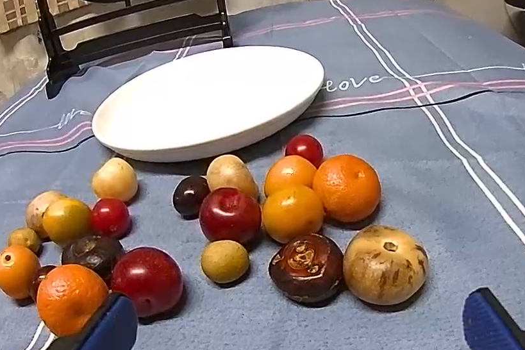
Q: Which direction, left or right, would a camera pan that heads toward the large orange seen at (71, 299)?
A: Left.
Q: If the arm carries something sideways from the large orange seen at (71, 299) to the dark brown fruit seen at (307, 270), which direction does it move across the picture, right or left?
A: Right.
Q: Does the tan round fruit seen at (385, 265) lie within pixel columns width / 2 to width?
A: Yes.
